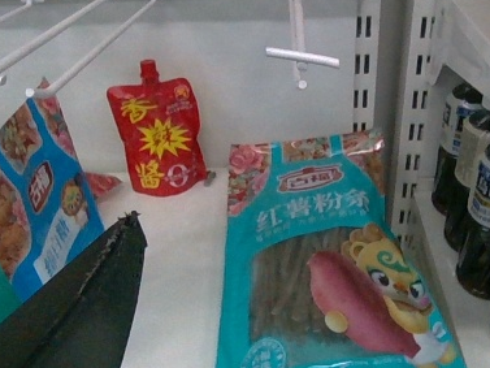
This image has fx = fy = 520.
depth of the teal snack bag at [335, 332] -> That's 42 cm.
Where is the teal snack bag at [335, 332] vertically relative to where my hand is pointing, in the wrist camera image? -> Shift 29 cm down to line up.
